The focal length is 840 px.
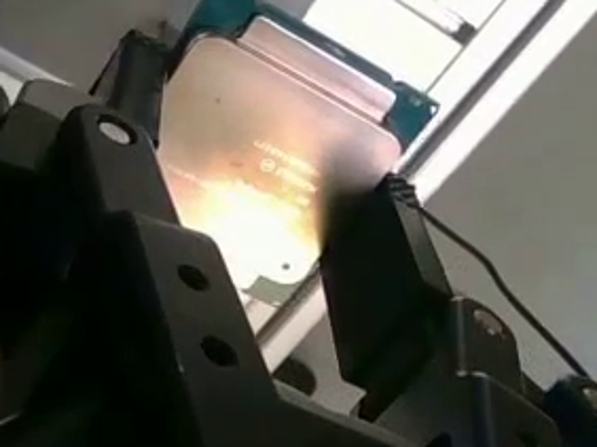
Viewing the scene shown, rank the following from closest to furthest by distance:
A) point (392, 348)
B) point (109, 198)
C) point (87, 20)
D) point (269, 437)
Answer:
1. point (269, 437)
2. point (109, 198)
3. point (392, 348)
4. point (87, 20)

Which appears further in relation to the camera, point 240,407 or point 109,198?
point 109,198

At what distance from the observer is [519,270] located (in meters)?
1.51

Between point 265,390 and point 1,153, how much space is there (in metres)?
0.05

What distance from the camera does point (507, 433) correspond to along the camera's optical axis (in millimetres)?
93

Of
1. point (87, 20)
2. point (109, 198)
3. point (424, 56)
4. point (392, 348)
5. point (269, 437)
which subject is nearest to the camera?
point (269, 437)

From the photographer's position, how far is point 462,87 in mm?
373

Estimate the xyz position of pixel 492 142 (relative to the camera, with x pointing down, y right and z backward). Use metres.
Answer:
(-0.130, 0.307, -1.357)

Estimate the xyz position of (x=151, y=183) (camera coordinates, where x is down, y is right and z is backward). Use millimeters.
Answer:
(-5, -18, -101)

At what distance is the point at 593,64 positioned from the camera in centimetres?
128.6

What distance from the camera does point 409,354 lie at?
127 mm

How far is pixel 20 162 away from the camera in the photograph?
100mm

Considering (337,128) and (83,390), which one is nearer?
(83,390)

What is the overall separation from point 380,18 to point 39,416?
0.30m

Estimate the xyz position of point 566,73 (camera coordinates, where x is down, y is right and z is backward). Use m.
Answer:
(-0.230, 0.406, -1.292)

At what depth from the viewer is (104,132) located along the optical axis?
107 mm

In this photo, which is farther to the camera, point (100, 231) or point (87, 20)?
point (87, 20)

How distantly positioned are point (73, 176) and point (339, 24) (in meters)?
0.27

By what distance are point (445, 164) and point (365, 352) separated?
26.9 centimetres

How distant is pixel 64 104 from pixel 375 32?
25.7cm

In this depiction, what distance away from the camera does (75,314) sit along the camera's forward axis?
8.9 cm

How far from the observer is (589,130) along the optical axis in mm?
1353

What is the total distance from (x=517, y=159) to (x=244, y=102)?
1292mm
